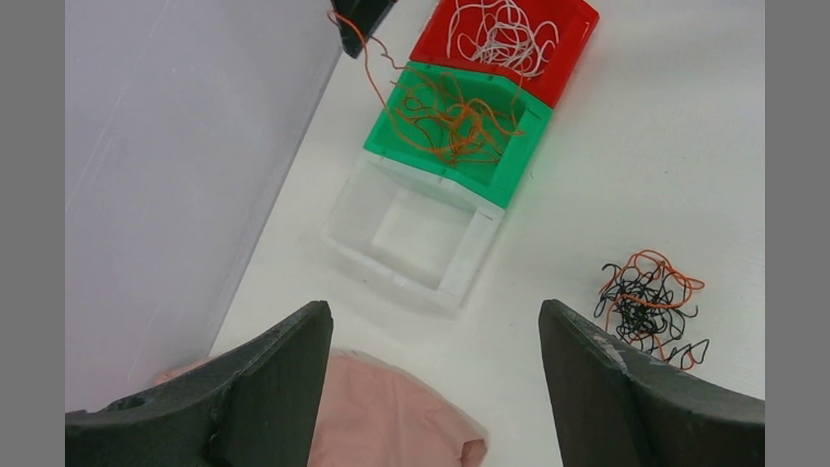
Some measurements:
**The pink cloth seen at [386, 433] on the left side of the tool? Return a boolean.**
True

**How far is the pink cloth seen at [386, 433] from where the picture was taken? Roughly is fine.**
0.51 m.

